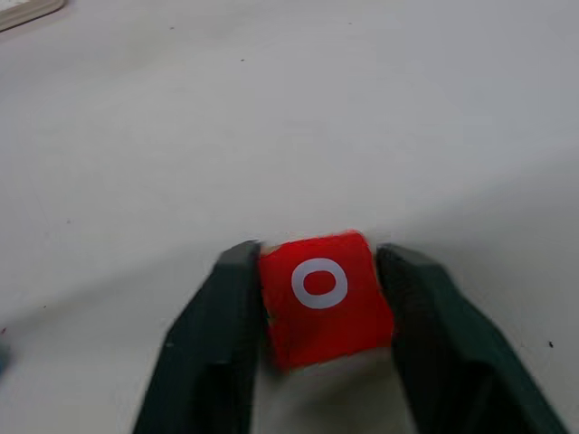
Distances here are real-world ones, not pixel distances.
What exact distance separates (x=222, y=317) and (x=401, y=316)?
42 mm

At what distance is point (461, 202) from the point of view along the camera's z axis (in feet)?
0.338

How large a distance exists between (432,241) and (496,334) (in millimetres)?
37

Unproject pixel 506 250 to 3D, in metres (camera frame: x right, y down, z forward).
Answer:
(0.059, 0.009, 0.095)

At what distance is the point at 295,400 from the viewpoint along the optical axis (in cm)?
8.3

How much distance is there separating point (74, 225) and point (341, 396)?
0.088 m

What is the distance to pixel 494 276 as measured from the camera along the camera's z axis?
9.2 cm

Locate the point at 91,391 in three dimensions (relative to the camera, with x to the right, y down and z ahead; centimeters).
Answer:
(-4.4, 4.0, 8.0)

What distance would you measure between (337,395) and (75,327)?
67 mm

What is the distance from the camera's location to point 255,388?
0.084 meters

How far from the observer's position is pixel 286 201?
10.8 centimetres

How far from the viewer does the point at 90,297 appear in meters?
0.093

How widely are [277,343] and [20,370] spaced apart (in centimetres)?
6.2

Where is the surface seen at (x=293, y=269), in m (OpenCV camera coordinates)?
(0.002, 0.014, 0.091)

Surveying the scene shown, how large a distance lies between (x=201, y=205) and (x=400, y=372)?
70 millimetres

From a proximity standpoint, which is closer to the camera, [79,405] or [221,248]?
[79,405]

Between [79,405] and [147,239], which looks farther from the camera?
[147,239]

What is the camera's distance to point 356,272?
91 mm

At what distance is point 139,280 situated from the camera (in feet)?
0.314

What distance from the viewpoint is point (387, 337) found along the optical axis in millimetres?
85

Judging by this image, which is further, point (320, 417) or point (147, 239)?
point (147, 239)
